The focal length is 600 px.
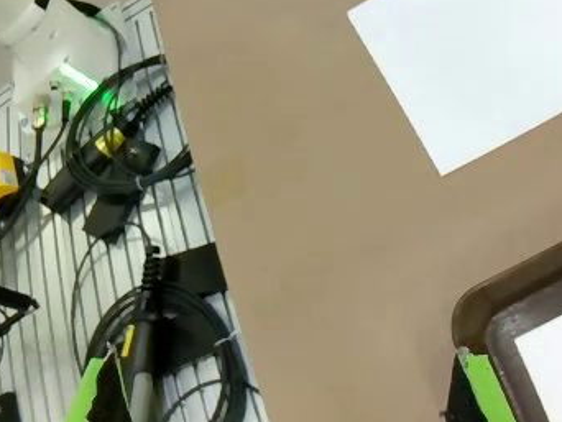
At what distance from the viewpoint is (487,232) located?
1.466 ft

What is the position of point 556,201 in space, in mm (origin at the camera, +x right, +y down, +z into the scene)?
(215, -6, 431)

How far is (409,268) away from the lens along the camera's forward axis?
0.464 m

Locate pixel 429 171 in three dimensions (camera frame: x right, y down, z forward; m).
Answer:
(0.124, -0.032, 0.486)

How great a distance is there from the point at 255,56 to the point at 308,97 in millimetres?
90

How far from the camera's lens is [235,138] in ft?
1.916

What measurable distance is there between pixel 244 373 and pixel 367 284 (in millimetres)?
238

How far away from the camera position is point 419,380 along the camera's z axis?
1.405 feet

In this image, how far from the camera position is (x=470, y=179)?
18.40 inches

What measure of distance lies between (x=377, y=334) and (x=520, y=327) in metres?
0.112

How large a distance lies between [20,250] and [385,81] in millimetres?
632

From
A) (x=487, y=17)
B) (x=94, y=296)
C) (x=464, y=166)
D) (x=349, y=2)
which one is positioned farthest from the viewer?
(x=94, y=296)

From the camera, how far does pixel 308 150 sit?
1.782 feet

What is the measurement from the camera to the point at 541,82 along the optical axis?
1.536 ft

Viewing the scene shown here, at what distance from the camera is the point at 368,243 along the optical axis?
19.14 inches

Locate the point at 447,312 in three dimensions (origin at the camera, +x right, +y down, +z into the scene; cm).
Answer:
(12.7, 7.8, 43.8)

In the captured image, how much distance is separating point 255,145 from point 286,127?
35 mm

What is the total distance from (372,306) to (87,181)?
49.0 cm

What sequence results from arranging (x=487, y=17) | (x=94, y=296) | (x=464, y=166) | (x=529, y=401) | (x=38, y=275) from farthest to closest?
(x=38, y=275) > (x=94, y=296) > (x=487, y=17) > (x=464, y=166) > (x=529, y=401)

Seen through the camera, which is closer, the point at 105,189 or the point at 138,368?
the point at 138,368

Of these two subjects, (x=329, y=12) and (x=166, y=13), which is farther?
(x=166, y=13)

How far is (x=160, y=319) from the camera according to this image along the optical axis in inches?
27.37

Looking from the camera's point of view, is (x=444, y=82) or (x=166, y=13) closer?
(x=444, y=82)
